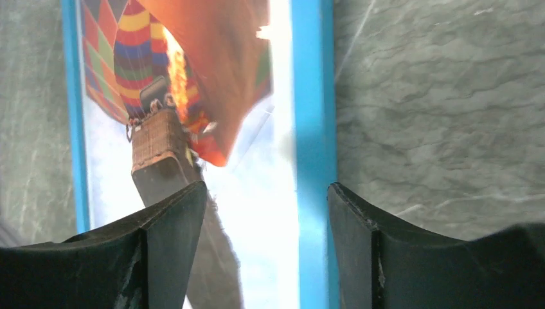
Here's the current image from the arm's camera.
Prompt: Depth to the spot at pixel 3,205, please. I need it in inches. A rough figure will do. Say it as you would aloud.
Response: twenty-two inches

Prompt: i need the depth for the spot at pixel 157,295
I need it in inches. A rough figure will do. Say it as you would aloud.
Response: four inches

Prompt: Taking the spot at pixel 335,167 as the closer one, how much farther is the spot at pixel 222,254 in inches? A rough figure will do. Say it as you would aloud.
Response: two inches

Prompt: Could you estimate how far the spot at pixel 312,72 is from the camera in inches? A rough figure will do. Say it as you would aloud.
Response: seven inches

Prompt: Distance from the spot at pixel 485,253 to the spot at pixel 3,205 in inches? A rough figure will do. Say it as you would aloud.
Response: thirty-two inches

Prompt: Does the spot at pixel 87,52 or the spot at pixel 485,253 sit farther from the camera?
Response: the spot at pixel 87,52

Prompt: Checking: how far is the spot at pixel 335,167 from the spot at pixel 222,254 in inches? A rough figure will do. Say it as you would aloud.
Response: five inches

